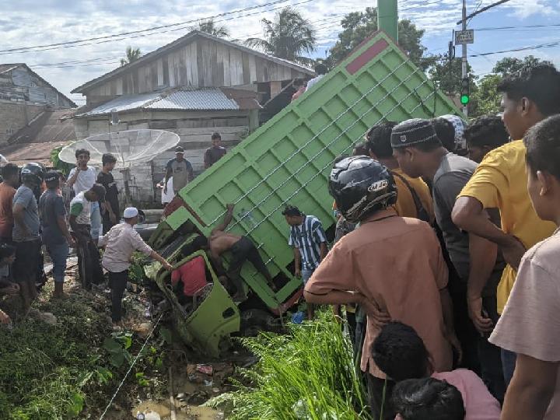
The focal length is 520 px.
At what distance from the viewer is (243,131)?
1438 cm

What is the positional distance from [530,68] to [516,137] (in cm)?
31

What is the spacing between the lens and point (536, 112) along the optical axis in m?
2.31

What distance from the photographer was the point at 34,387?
4109mm

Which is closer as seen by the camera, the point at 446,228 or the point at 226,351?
the point at 446,228

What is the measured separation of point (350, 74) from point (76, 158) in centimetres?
430

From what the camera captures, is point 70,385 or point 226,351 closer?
point 70,385

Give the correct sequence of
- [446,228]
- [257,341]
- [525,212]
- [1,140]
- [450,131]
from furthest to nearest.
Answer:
[1,140], [257,341], [450,131], [446,228], [525,212]

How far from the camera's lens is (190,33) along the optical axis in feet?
49.6

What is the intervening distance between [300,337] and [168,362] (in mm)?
2112

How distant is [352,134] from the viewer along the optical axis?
6359 mm

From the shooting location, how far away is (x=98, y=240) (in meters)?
7.16

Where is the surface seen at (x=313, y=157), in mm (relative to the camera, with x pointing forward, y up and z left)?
(6242, 629, -396)

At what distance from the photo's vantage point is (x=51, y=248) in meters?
6.20

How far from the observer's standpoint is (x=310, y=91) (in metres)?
6.18

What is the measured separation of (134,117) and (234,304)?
30.6 ft

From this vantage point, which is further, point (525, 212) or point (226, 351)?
point (226, 351)

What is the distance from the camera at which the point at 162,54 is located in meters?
15.3

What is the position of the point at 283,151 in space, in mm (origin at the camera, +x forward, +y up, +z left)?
(6176, 696, -41)

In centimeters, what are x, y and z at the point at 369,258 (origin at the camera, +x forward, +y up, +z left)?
(213, -20, -37)

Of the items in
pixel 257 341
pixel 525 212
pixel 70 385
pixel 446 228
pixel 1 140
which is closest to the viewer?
pixel 525 212

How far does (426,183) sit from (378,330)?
56.8 inches

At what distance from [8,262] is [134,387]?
2.04 m
